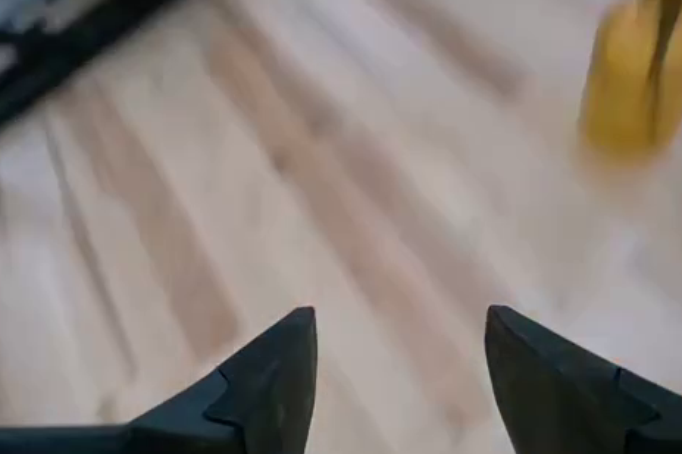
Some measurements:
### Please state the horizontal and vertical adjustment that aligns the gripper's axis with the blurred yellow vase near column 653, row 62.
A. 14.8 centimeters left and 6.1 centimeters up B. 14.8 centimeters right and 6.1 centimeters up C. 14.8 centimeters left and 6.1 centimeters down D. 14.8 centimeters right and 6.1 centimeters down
B.

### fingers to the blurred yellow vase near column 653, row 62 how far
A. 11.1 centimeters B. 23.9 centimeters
B.

